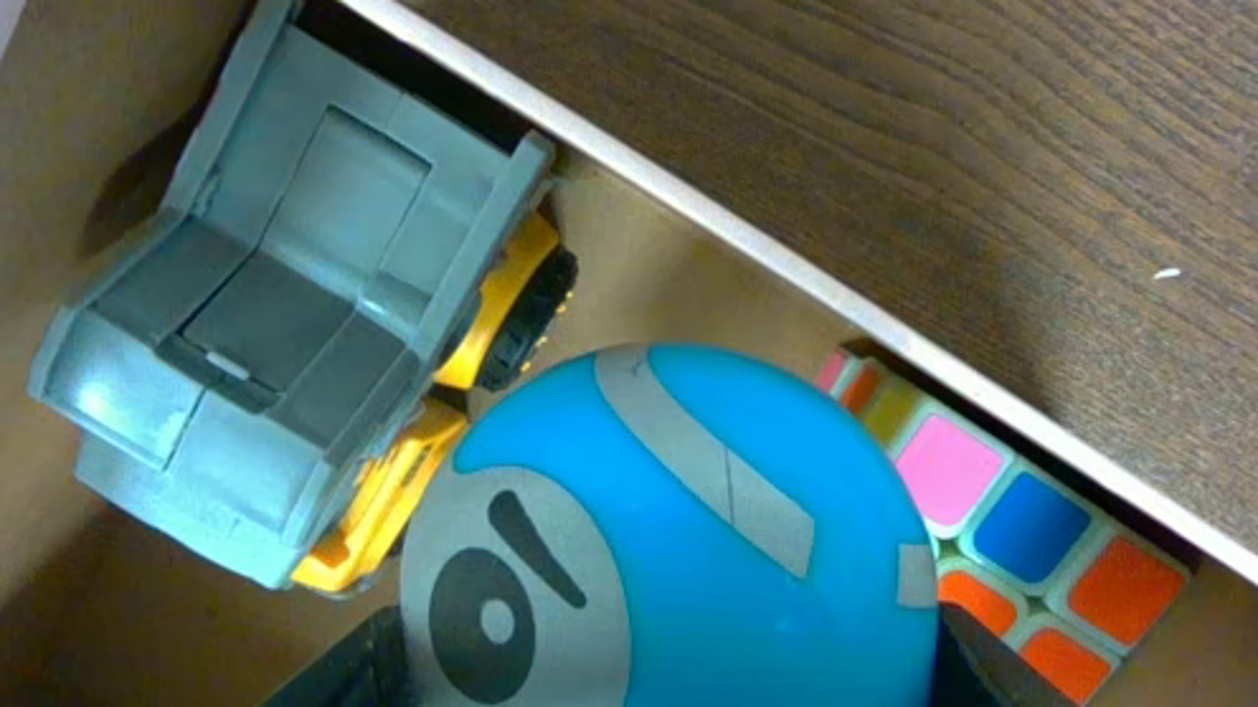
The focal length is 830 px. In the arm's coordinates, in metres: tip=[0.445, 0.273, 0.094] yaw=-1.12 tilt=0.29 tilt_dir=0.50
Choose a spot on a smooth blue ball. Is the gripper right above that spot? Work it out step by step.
Smooth blue ball: pixel (678, 528)
Going straight down, the gripper lands at: (642, 650)
Offset right in the image: about 0.003 m
Offset up in the image: about 0.022 m
Image right, in the arm's axes = (cos(yaw), sin(yaw)) = (cos(-1.12), sin(-1.12)) = (0.436, -0.900)
Image up, in the arm's axes = (-sin(yaw), cos(yaw)) = (0.900, 0.436)
Move = offset right * image right + offset up * image up = 0.003 * (0.436, -0.900) + 0.022 * (0.900, 0.436) = (0.021, 0.007) m
Goal = tip + move = (0.445, 0.273) + (0.021, 0.007) = (0.466, 0.280) m
Distance to move = sqrt(0.021^2 + 0.007^2) = 0.022 m
Lined up (within 0.02 m)? 0.022 >= 0.02, so no
